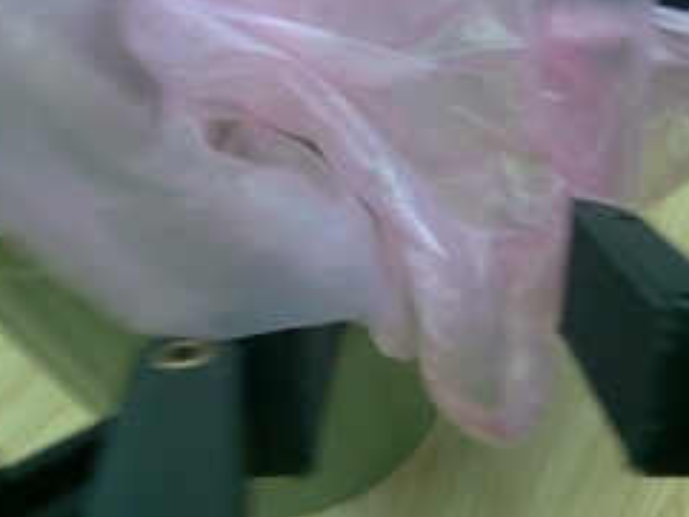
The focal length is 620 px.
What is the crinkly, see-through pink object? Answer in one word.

Bag

Estimate the distance that separates the spot at pixel (644, 324) and the spot located at (55, 315). Report lengths in meters. Digits only.

0.151

The bag located at (370, 158) and the spot located at (55, 315): which is further from the camera?

spot located at (55, 315)

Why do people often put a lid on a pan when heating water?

A lid keeps the heat in, so the water boils faster.

Which object, the spot at pixel (407, 95) or the spot at pixel (644, 324), has more distance to the camera?

spot at pixel (407, 95)

What depth does the camera see the spot at pixel (556, 89) at in meters? Digits only.

0.107

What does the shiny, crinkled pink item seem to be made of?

It seems to be made of thin plastic.

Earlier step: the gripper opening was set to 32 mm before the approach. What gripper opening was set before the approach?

The gripper opening was set to 32 mm.

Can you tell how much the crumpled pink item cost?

No, the photo doesn't show what it cost.

